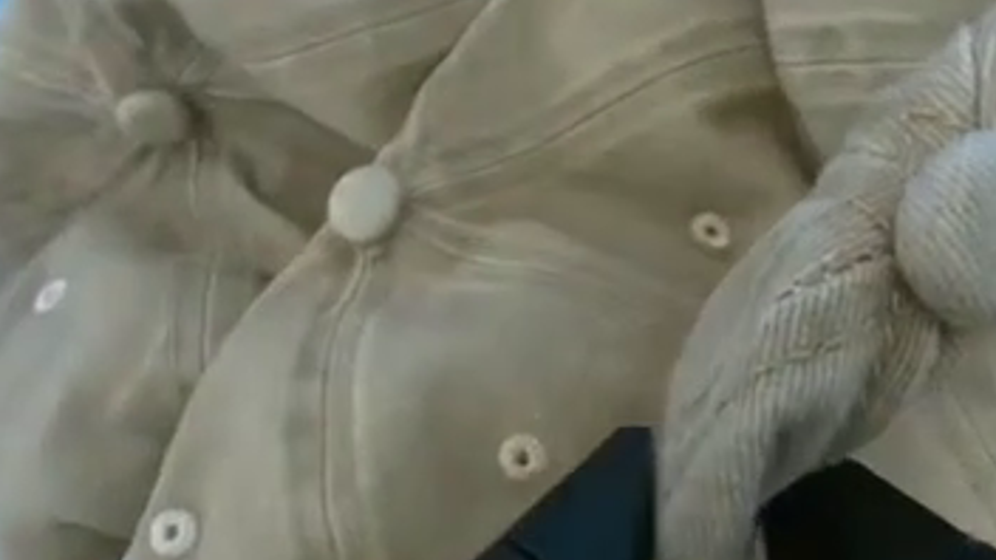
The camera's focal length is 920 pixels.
Q: What distance lies between the tan cap at [448, 278] and the tips of the gripper? (in millimeters)
A: 90 mm
Q: How far is the top button at [991, 219] from the end effector fingertips? (in millimeters)
A: 43 mm
